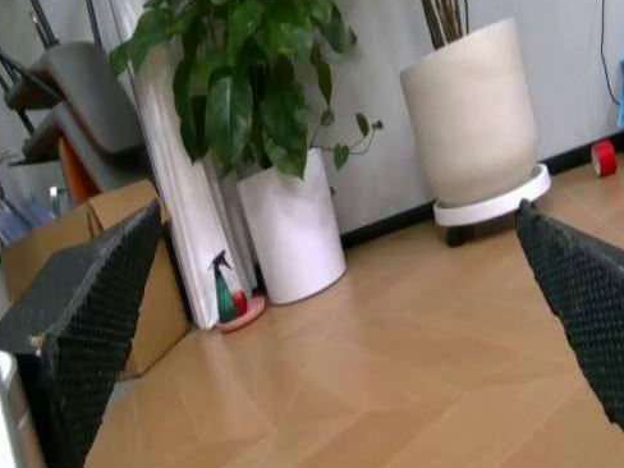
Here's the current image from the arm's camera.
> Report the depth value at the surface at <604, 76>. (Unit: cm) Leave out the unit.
166
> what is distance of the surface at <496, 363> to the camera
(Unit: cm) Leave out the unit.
83
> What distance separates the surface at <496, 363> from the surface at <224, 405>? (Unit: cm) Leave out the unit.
68
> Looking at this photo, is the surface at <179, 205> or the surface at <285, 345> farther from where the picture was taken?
surface at <179, 205>
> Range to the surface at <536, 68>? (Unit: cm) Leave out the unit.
172
